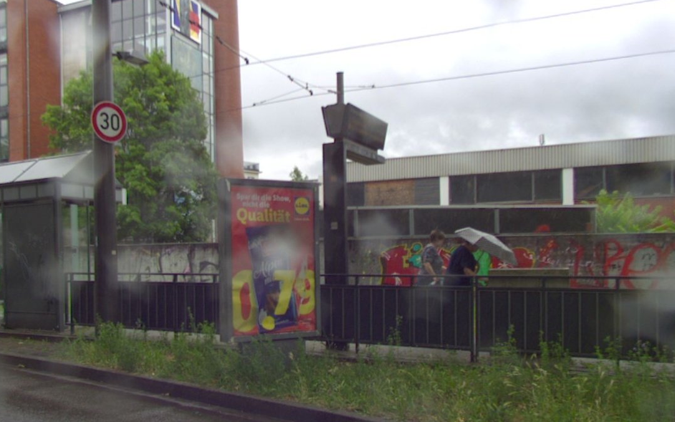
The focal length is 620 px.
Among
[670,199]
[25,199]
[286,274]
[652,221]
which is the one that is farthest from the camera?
[670,199]

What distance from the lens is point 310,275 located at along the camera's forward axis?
7.61m

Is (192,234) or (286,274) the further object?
(192,234)

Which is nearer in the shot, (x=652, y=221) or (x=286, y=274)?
(x=286, y=274)

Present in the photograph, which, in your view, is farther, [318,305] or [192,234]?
[192,234]

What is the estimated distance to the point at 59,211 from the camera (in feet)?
32.5

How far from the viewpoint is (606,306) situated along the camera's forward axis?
22.9 feet

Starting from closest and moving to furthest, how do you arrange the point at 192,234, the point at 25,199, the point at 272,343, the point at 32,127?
the point at 272,343, the point at 25,199, the point at 192,234, the point at 32,127

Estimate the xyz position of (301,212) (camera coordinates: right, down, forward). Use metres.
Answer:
(-0.45, 0.02, 7.61)

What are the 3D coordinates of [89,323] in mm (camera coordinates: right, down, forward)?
(-3949, 1741, 9391)

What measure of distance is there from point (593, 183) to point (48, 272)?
22231 millimetres

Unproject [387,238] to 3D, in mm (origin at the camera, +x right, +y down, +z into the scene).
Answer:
(1357, 760, 17790)

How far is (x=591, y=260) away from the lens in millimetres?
16782

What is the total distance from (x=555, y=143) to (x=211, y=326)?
17.5m

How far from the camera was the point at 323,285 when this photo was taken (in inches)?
307

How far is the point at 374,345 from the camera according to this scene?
7933mm

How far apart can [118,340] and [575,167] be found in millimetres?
18732

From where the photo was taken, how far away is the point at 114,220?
97.9 ft

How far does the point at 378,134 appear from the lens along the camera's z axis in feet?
30.6

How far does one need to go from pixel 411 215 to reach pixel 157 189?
18193mm

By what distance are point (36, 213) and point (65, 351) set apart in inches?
119

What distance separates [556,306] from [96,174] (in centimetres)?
784

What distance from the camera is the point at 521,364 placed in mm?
6519
